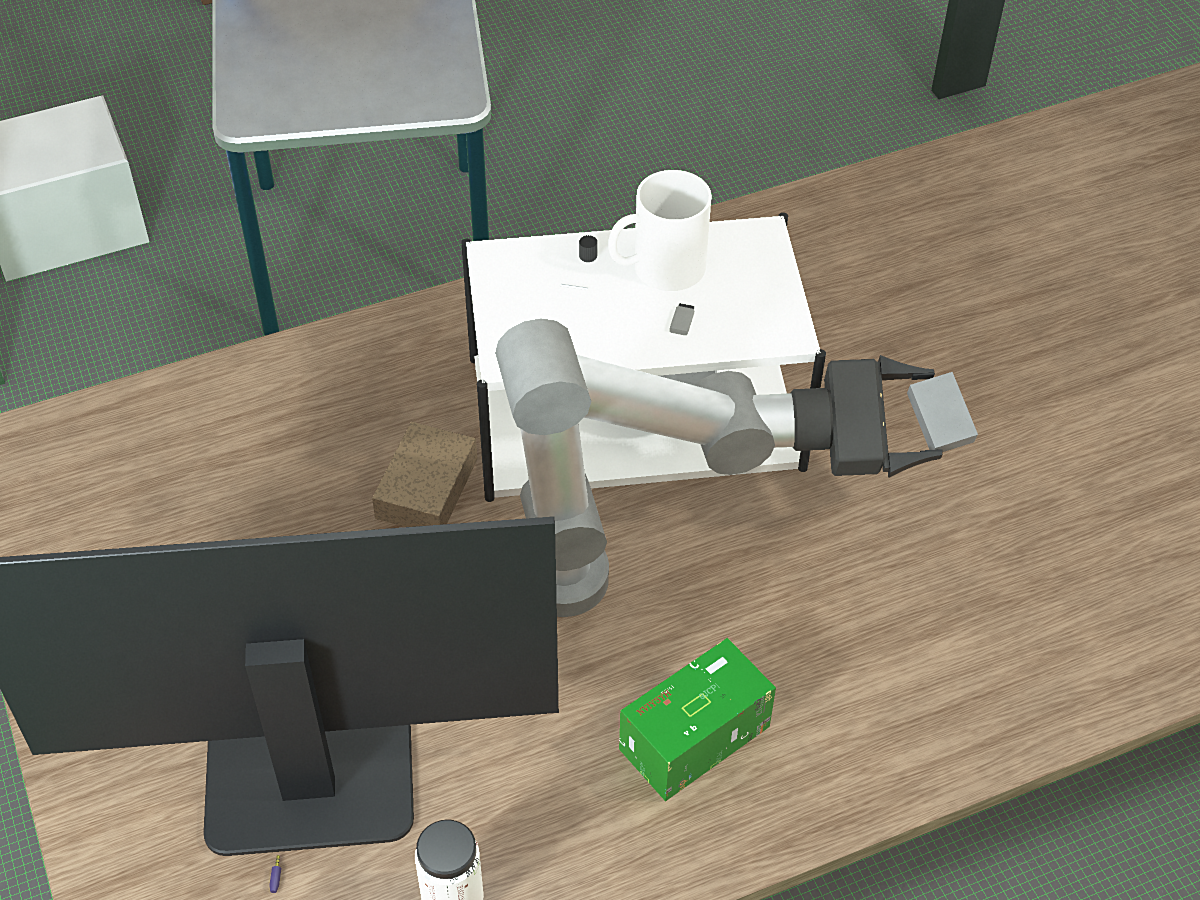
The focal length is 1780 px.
Question: How far back from the lens is point (354,798)?
Answer: approx. 189 cm

Question: Find the depth of the jar at (448,862).
Answer: approx. 172 cm

Question: Give the depth of the mug at (668,241) relative to the camera.
Answer: approx. 202 cm

Question: Roughly how far is the mug at (668,241) from the block at (942,413) in the actual scene?
Answer: approx. 36 cm

Question: Does point (329,644) appear deeper in the image than point (468,467)?
Answer: nope

